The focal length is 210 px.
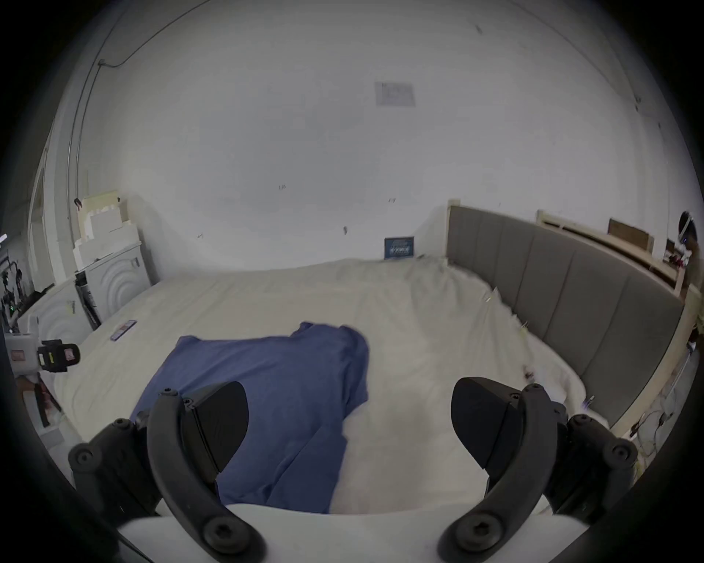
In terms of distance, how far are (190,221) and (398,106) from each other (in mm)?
1493

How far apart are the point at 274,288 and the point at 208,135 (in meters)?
1.097

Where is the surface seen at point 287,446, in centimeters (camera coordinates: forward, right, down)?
(28.7, -11.8, 29.8)

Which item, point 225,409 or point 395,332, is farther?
point 395,332

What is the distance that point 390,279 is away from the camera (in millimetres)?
891

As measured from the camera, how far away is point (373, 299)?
29.29 inches

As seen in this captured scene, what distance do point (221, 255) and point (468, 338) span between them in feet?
4.685

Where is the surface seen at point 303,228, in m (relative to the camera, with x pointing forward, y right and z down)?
(1.163, -0.283, -0.313)

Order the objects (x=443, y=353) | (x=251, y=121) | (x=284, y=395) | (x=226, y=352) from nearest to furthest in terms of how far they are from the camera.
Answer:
(x=284, y=395)
(x=443, y=353)
(x=226, y=352)
(x=251, y=121)

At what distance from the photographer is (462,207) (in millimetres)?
902

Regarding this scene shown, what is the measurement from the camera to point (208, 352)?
0.500 m

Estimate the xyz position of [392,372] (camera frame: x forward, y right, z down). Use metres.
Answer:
(0.444, 0.092, 0.207)

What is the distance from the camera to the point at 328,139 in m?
0.964

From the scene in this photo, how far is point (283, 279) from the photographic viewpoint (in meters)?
1.000

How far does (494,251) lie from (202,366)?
102.4 centimetres

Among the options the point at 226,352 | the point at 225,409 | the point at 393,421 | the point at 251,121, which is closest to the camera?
the point at 225,409

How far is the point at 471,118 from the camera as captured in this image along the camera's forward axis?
0.880m

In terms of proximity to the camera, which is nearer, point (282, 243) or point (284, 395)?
point (284, 395)

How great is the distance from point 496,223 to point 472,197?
0.599 metres

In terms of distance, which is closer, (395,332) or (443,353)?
(443,353)

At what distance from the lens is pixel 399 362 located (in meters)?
0.468

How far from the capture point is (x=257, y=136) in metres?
0.927

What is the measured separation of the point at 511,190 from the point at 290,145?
56.37 inches
